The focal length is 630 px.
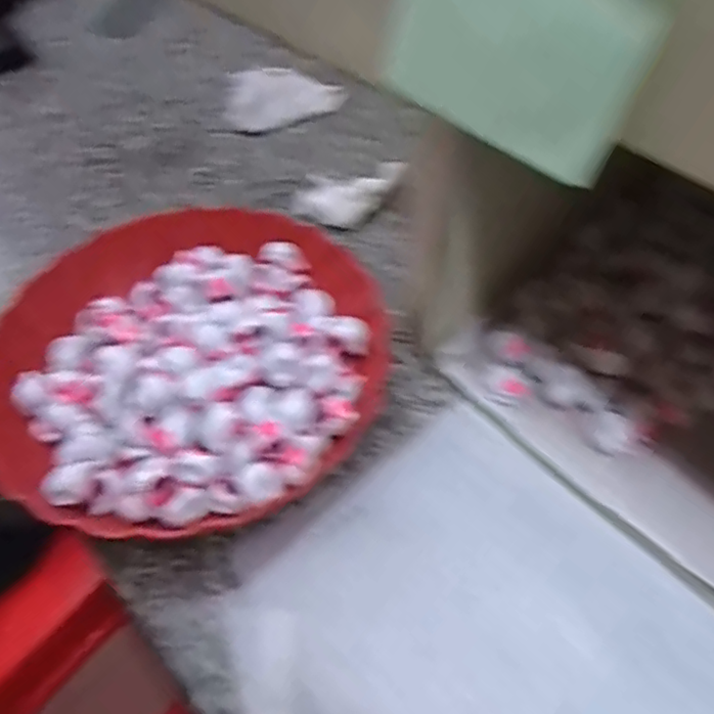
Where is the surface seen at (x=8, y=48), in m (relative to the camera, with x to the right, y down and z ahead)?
(-0.409, -0.362, 0.743)

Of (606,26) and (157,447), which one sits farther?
(157,447)

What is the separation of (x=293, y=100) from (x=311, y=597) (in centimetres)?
49.9

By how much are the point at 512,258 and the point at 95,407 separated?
0.942ft

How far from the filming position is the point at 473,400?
0.38 metres

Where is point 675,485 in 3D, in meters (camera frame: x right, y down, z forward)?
(0.179, 0.072, 0.355)

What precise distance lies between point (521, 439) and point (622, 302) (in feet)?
0.39

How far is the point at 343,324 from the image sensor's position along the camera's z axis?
0.42 metres

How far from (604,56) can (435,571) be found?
263mm

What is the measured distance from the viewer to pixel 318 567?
1.129 ft

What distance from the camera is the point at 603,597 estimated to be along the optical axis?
0.34 metres

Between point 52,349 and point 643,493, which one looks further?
point 52,349

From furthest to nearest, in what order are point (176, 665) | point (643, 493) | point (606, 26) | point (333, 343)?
point (333, 343)
point (643, 493)
point (176, 665)
point (606, 26)

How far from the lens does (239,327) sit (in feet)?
1.22

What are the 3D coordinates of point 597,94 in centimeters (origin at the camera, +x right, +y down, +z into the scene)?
(8.0, -8.8, 21.1)

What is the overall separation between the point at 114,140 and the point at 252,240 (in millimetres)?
271

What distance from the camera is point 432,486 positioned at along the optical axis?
0.36 meters

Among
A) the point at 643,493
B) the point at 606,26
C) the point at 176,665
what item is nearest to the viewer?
the point at 606,26

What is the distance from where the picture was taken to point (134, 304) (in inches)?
17.57

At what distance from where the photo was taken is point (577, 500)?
36.4 cm

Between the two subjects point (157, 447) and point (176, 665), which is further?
point (157, 447)

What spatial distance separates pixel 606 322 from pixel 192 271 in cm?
28.4

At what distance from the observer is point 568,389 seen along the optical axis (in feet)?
1.24
